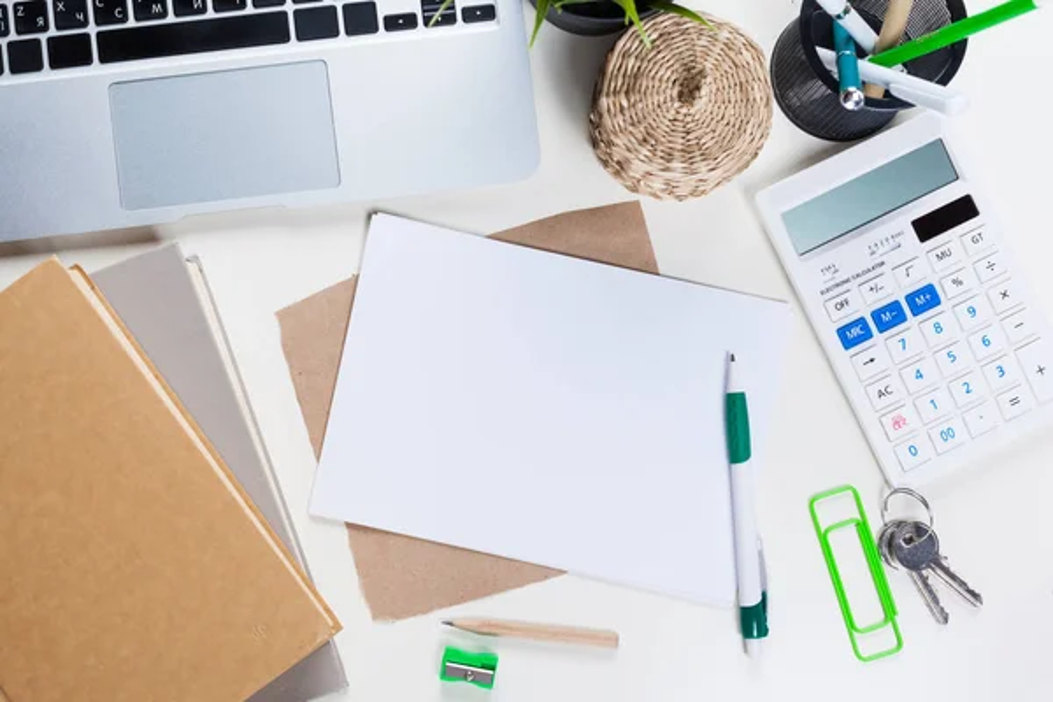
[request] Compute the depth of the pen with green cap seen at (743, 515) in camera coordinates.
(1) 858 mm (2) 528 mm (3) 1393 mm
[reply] 1
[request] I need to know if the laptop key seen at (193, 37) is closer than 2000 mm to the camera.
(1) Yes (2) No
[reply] 1
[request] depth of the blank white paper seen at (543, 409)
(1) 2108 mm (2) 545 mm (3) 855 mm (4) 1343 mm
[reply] 3
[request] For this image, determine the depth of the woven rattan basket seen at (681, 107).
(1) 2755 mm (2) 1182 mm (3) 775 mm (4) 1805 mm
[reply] 3
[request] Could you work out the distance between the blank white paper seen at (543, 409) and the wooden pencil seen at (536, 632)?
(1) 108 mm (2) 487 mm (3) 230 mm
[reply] 1
